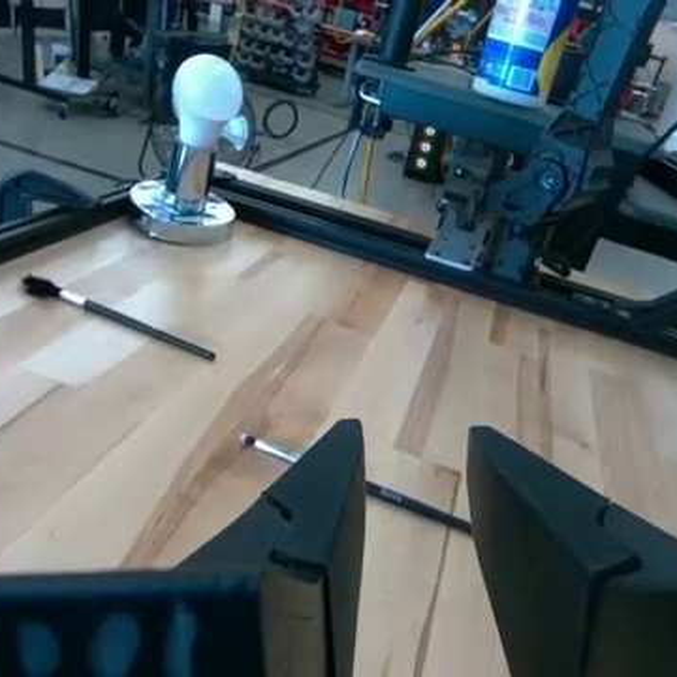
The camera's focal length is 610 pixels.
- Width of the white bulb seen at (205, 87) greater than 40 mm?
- Yes.
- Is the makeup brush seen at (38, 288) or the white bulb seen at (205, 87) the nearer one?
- Looks like the makeup brush.
